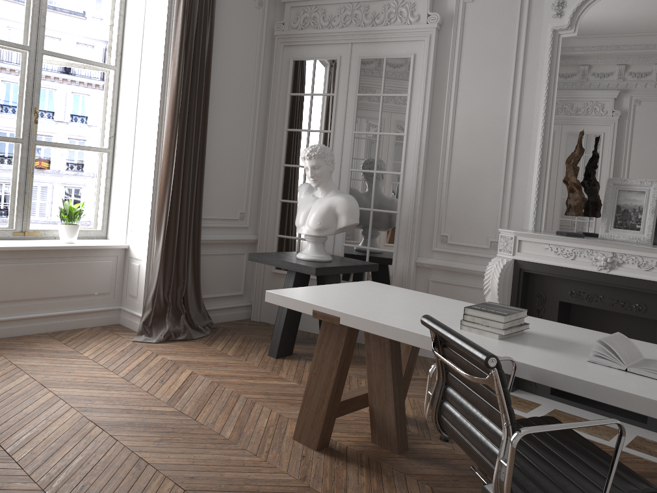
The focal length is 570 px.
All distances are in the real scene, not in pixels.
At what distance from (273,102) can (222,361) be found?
247 centimetres

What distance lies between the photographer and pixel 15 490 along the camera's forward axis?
7.89ft

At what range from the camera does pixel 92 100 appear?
757 cm

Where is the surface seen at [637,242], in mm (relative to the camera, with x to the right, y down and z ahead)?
(2061, -30, 3836)

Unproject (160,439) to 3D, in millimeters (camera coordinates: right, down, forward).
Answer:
(-840, 961, 2967)

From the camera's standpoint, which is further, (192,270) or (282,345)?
(192,270)

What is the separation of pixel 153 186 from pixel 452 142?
250cm

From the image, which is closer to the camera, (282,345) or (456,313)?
(456,313)

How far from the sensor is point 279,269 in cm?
544

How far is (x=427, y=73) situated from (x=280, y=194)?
1.74 m

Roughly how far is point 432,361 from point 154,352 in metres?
2.17

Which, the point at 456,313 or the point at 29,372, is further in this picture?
the point at 29,372

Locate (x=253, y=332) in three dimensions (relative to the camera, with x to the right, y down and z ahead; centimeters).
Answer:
(-67, 75, 517)

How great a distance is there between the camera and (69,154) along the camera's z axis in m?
7.50

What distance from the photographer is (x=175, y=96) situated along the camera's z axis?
460 centimetres

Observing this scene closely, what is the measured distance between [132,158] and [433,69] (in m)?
2.67

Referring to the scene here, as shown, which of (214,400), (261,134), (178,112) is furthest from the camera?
(261,134)

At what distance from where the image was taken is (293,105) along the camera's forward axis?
208 inches

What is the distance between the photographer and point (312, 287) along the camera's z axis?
3328 millimetres

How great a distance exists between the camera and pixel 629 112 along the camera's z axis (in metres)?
3.91

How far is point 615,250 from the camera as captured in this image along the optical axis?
3.65 m

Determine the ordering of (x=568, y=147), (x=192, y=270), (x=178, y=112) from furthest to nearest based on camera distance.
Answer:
(x=192, y=270) → (x=178, y=112) → (x=568, y=147)

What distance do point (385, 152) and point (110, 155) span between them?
245 cm
